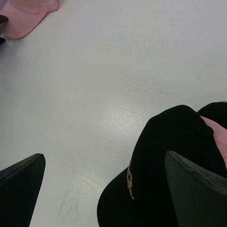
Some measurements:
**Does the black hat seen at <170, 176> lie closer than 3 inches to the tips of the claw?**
yes

